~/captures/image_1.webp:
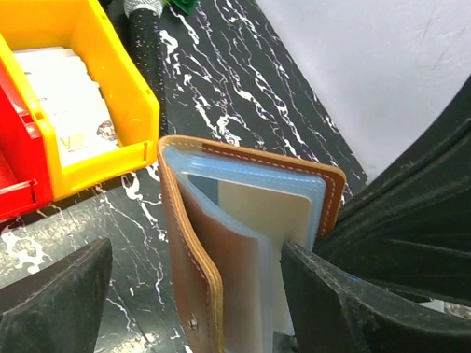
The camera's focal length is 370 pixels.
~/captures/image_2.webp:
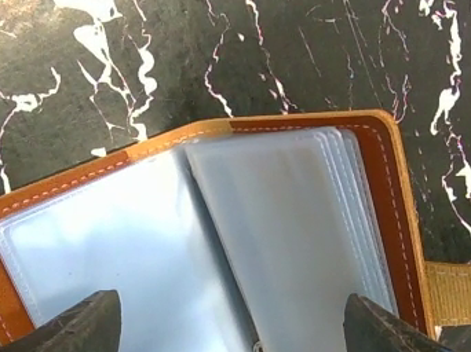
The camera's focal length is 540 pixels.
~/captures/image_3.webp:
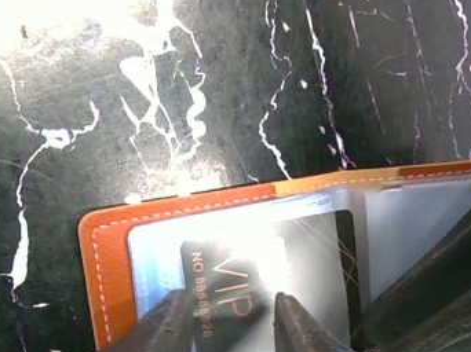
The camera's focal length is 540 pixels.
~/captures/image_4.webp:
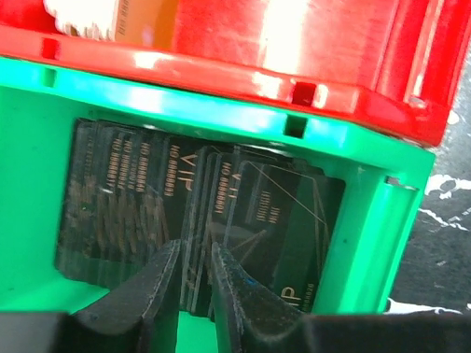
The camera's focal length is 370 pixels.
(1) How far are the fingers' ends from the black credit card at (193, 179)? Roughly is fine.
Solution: 4 cm
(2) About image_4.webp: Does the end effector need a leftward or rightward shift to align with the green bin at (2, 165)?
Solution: left
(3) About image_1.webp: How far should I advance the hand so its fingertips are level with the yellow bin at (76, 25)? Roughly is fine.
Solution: 31 cm
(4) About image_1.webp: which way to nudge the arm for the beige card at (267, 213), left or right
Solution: right
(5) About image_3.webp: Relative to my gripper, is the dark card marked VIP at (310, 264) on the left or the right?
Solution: right
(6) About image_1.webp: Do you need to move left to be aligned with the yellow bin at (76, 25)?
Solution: yes
